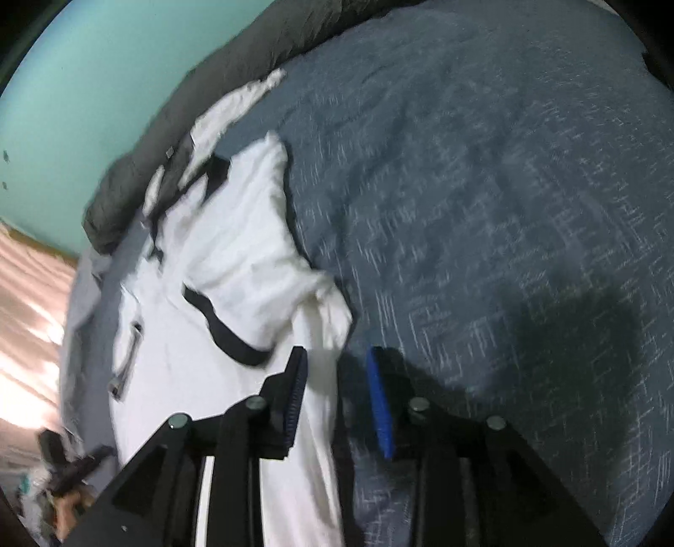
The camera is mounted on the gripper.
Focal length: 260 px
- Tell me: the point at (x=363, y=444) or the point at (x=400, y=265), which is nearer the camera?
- The point at (x=363, y=444)
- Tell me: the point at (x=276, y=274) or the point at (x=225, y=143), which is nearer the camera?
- The point at (x=276, y=274)
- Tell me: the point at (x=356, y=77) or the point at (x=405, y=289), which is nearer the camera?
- The point at (x=405, y=289)
